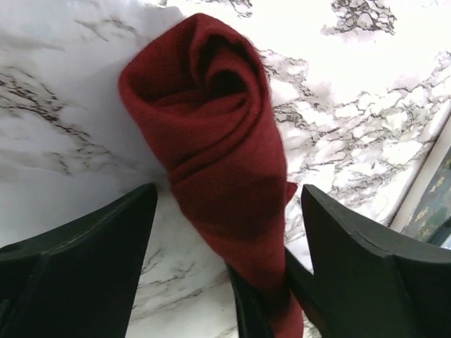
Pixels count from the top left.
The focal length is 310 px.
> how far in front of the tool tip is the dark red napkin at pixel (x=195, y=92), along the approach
2 cm.
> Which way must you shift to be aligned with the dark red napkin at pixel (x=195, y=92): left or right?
Left.
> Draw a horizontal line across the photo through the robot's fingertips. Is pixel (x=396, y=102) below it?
No.
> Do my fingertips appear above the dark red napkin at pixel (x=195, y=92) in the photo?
No.
